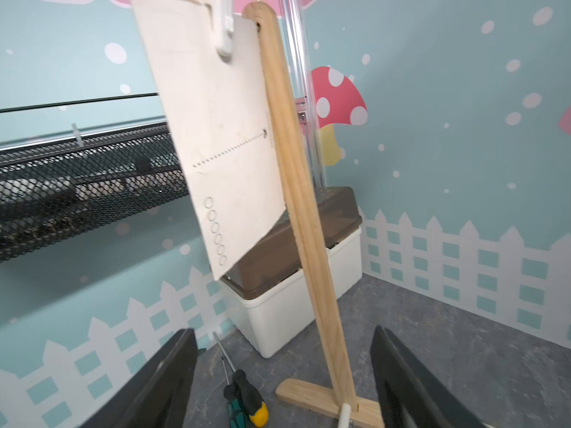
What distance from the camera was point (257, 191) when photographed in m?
0.185

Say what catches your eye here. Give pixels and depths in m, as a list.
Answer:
- wooden post [291, 166]: 0.216 m

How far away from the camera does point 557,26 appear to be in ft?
0.989

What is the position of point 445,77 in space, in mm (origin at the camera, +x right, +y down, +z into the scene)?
(270, -217, 404)

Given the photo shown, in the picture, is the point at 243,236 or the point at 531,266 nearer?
the point at 243,236

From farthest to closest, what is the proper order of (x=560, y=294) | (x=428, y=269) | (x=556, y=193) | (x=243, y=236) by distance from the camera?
(x=428, y=269) → (x=560, y=294) → (x=556, y=193) → (x=243, y=236)

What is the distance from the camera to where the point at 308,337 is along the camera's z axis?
0.489 m

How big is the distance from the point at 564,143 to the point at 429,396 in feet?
1.501

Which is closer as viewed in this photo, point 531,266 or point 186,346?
point 186,346

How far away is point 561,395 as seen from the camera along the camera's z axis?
0.324 m

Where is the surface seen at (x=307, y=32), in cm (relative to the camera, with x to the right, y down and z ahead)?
(5.4, -41.6, 57.6)

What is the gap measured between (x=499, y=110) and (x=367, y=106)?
226 mm

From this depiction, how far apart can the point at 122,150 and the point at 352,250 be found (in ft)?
1.597

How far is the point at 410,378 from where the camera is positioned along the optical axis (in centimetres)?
7.0

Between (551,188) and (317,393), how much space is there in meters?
0.450

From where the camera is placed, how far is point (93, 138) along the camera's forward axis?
35.2cm

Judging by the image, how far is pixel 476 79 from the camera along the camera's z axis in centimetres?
37.5

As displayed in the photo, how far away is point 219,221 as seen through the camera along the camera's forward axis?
0.149 m
